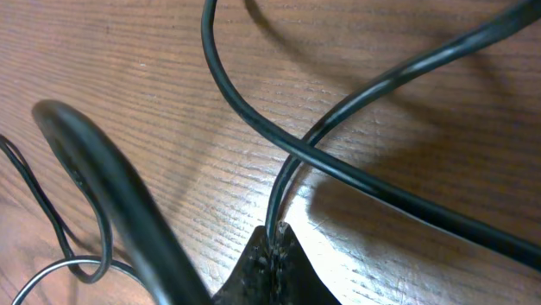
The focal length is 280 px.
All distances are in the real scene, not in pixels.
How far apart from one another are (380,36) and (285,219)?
80 mm

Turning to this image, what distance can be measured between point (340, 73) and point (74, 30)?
0.178 metres

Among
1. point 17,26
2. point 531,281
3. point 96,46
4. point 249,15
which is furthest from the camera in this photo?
point 17,26

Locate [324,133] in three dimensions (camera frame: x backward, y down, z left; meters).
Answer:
(-0.108, -0.007, -0.021)

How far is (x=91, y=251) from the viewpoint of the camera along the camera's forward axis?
184 millimetres

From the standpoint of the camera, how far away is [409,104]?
0.318 ft

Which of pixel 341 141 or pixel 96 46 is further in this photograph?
pixel 96 46

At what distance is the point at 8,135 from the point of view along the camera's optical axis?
22.7cm

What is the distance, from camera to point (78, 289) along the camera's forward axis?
194mm

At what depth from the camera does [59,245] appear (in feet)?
0.663

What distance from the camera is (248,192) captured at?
12.7cm

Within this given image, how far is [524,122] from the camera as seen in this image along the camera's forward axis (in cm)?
8.4

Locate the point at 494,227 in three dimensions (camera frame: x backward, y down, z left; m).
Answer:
(-0.087, 0.023, -0.070)

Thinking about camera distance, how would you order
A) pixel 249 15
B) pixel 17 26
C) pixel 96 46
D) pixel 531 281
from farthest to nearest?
pixel 17 26, pixel 96 46, pixel 249 15, pixel 531 281

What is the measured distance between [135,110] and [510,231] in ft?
0.571

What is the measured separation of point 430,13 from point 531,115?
0.044 metres

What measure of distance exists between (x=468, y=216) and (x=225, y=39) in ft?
0.385

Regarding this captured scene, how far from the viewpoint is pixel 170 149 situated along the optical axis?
0.147 m

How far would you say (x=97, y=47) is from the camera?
0.170 m

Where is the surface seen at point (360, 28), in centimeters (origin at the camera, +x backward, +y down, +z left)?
(-10.3, -4.6, -3.3)

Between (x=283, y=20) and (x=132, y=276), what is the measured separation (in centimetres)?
16.1

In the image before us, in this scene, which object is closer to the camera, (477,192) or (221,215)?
(477,192)
